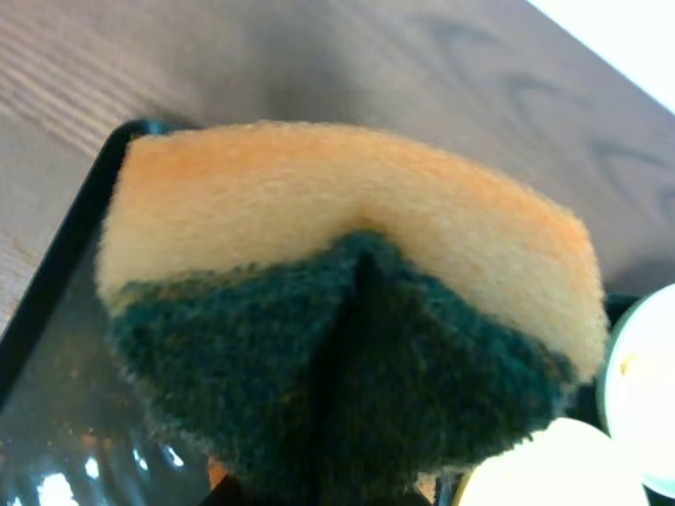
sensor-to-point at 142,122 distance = 0.271 meters
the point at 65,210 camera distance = 0.278 meters
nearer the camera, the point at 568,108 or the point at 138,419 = The point at 138,419
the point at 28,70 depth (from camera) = 0.282 meters
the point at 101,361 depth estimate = 0.272 meters
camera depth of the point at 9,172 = 0.270 meters
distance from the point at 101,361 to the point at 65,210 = 0.098 meters
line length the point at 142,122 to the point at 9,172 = 0.089 meters
